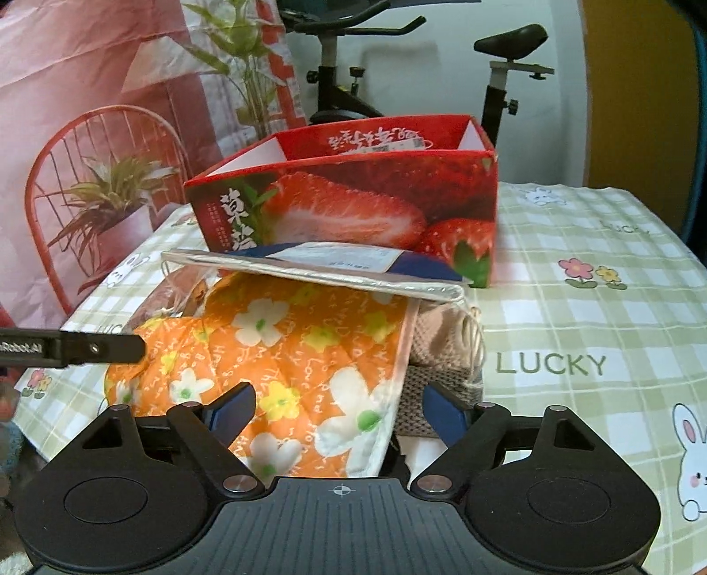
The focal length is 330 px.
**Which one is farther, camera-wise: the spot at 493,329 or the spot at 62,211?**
Looks like the spot at 62,211.

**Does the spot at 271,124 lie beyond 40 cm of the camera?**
Yes.

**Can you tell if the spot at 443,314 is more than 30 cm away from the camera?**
No.

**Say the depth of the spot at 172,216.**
It's about 65.5 cm away.

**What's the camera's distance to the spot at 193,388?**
Roughly 18.1 cm.

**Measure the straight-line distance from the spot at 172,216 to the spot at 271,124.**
It comes to 46.0 cm.

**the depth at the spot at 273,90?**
It's about 85.1 cm away.

